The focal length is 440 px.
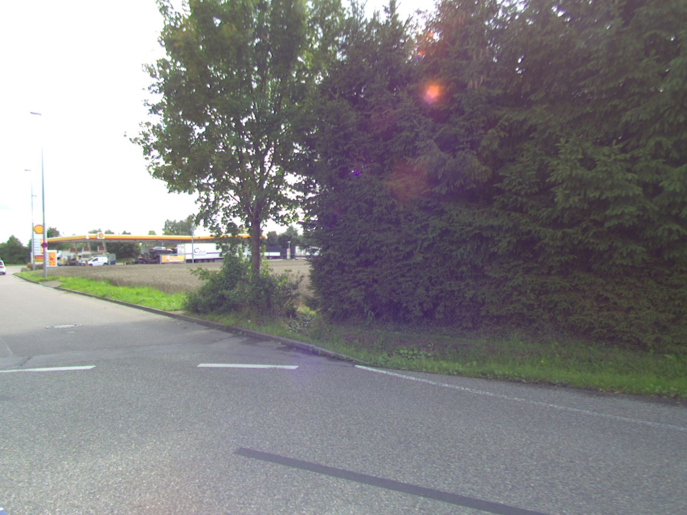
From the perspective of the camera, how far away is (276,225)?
1129 centimetres

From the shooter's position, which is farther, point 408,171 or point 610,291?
point 408,171

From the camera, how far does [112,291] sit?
1918 cm

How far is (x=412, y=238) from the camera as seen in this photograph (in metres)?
8.33

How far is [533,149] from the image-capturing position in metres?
7.87

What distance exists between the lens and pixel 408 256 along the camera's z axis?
8421 millimetres

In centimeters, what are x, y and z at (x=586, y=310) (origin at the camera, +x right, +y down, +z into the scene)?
(393, 84, 751)

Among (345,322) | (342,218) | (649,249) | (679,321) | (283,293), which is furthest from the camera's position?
(283,293)

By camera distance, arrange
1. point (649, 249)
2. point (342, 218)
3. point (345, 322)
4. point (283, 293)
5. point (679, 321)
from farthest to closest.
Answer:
1. point (283, 293)
2. point (345, 322)
3. point (342, 218)
4. point (679, 321)
5. point (649, 249)

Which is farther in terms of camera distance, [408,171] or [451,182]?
[408,171]

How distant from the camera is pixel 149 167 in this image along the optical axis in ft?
40.1

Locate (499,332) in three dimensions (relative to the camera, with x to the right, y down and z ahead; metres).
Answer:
(2.78, 1.30, 8.17)

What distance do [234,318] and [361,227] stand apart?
4274mm

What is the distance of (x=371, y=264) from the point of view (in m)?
9.08

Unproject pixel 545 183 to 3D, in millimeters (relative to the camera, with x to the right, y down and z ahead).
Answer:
(3337, -1194, 7599)

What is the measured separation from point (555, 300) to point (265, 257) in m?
7.52

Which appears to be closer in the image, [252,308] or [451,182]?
[451,182]

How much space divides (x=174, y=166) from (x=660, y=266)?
1008cm

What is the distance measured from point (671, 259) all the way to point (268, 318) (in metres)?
7.69

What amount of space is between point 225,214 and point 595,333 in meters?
10.5

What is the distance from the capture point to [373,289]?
8.89m

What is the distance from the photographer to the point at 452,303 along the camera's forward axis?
838 centimetres

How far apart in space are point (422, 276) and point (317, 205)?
9.47 feet
